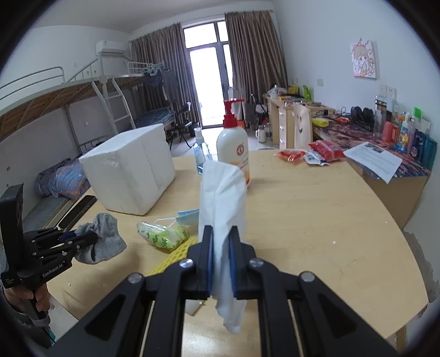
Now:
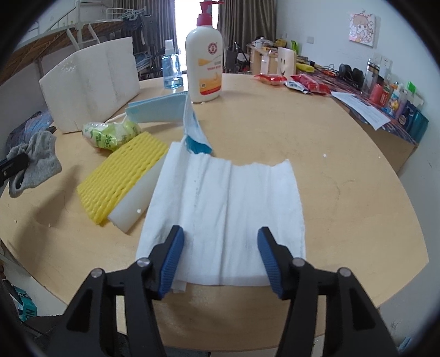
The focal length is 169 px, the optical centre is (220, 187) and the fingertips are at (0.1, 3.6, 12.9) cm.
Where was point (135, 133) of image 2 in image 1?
[186, 237]
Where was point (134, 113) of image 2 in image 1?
[182, 220]
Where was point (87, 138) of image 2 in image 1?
[144, 237]
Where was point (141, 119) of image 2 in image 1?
[188, 223]
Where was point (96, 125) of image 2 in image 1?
[151, 226]
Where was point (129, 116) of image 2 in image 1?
[178, 221]
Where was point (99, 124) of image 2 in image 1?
[154, 226]
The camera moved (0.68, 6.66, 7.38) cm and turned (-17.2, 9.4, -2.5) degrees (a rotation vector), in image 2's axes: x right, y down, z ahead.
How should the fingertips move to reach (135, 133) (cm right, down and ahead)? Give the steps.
In image 1: (186, 237)
Lens distortion: too large to triangulate
Estimated depth: about 18.7 cm
Right of the camera: about -10.7 cm
Down from the camera: about -6.8 cm
From the fingertips = (right, down, depth) - fingertips = (-10.7, -6.8, 18.7) - (0.1, 3.6, 12.9) = (-10.8, -10.4, 5.8) cm
Between the fingers? no
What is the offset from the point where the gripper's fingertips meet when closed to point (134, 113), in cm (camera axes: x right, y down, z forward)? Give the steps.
In image 1: (182, 220)
Lens distortion: too large to triangulate
Estimated depth: about 18.5 cm
Right of the camera: about -11.3 cm
Down from the camera: about -9.6 cm
From the fingertips = (right, down, depth) - fingertips = (-11.3, -9.6, 18.5) - (0.1, 3.6, 12.9) = (-11.4, -13.2, 5.6) cm
Between the fingers? no
